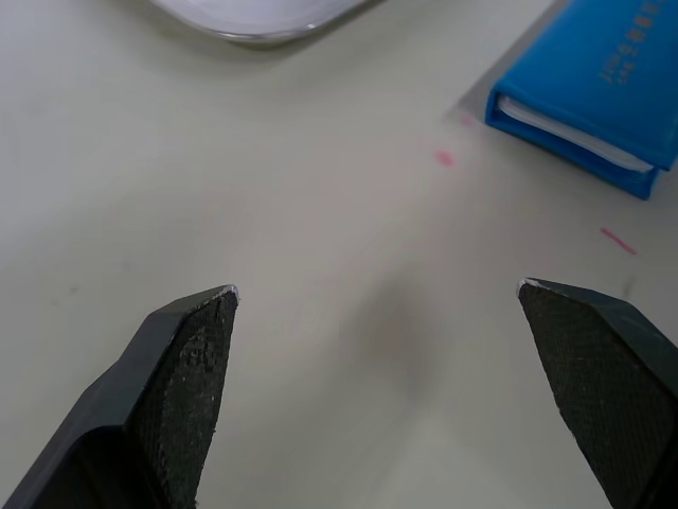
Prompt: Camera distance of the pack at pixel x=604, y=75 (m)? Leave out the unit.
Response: 0.202

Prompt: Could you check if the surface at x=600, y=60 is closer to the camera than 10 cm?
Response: no

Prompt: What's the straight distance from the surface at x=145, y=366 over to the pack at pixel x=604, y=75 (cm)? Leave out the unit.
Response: 23.5

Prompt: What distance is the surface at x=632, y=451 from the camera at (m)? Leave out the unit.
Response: 0.064

